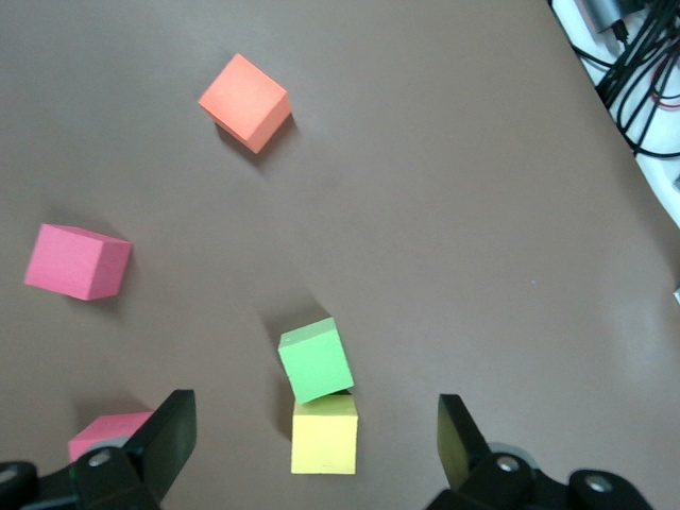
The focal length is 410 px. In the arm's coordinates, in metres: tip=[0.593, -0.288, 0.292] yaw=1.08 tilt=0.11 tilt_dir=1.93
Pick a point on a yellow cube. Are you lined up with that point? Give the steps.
Yellow cube: pixel (324, 422)
Where the gripper would land: (315, 313)
Error right in the image ≈ 0.006 m
Error up in the image ≈ -0.099 m
Image right, in the arm's axes = (cos(yaw), sin(yaw)) = (cos(1.08), sin(1.08)) = (0.471, 0.882)
Image up, in the arm's axes = (-sin(yaw), cos(yaw)) = (-0.882, 0.471)
Move = error right × image right + error up × image up = 0.006 × (0.471, 0.882) + (-0.099) × (-0.882, 0.471) = (0.090, -0.041) m
Target = tip + move = (0.593, -0.288) + (0.090, -0.041) = (0.683, -0.329) m
Distance to move = √(0.090² + (-0.041)²) = 0.099 m
Lined up (within 0.02 m)? 0.099 ≥ 0.02, so no
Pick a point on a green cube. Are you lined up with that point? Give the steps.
Green cube: pixel (310, 350)
Where the gripper would land: (315, 313)
Error right in the image ≈ -0.006 m
Error up in the image ≈ -0.027 m
Image right, in the arm's axes = (cos(yaw), sin(yaw)) = (cos(1.08), sin(1.08)) = (0.471, 0.882)
Image up, in the arm's axes = (-sin(yaw), cos(yaw)) = (-0.882, 0.471)
Move = error right × image right + error up × image up = -0.006 × (0.471, 0.882) + (-0.027) × (-0.882, 0.471) = (0.021, -0.018) m
Target = tip + move = (0.593, -0.288) + (0.021, -0.018) = (0.614, -0.306) m
Distance to move = √(0.021² + (-0.018)²) = 0.028 m
Lined up (within 0.02 m)? 0.028 ≥ 0.02, so no
